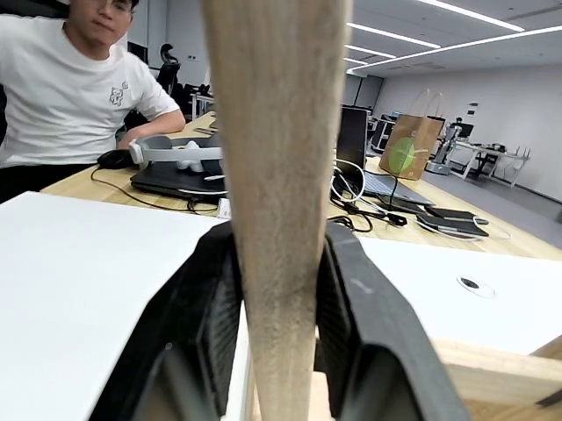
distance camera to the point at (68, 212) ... 41 centimetres
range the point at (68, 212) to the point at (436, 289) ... 58 centimetres
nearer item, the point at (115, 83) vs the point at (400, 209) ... the point at (400, 209)
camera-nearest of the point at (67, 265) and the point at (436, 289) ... the point at (67, 265)
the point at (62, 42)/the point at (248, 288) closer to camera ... the point at (248, 288)
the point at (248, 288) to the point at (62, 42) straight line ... 115 centimetres
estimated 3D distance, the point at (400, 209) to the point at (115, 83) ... 107 centimetres
